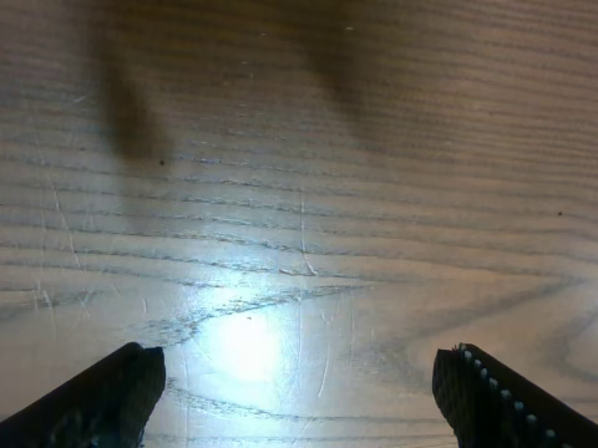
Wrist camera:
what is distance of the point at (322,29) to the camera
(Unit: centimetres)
13.4 centimetres or so.

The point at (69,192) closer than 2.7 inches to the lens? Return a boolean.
False

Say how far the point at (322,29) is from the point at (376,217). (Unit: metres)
It's about 0.072 metres.

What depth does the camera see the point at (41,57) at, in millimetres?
It's 120 millimetres away.

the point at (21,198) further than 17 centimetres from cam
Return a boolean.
False

